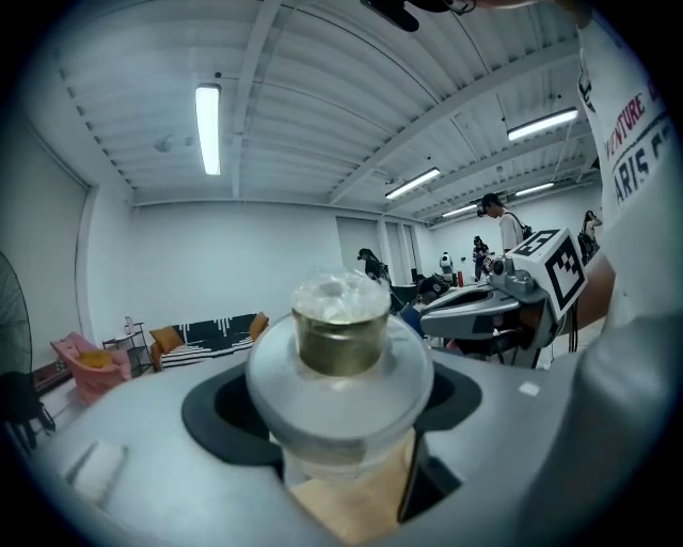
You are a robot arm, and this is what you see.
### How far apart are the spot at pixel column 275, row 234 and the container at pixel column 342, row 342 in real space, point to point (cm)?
It's about 322.6 centimetres.

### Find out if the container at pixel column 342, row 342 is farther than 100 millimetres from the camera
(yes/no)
No.

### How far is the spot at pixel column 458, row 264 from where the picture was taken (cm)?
524.5 centimetres from the camera.

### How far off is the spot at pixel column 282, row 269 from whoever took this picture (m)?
The spot at pixel column 282, row 269 sits about 2.950 metres away.

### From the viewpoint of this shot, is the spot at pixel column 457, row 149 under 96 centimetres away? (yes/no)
No.

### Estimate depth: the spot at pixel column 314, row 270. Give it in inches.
The camera is 110.6 inches from the spot at pixel column 314, row 270.

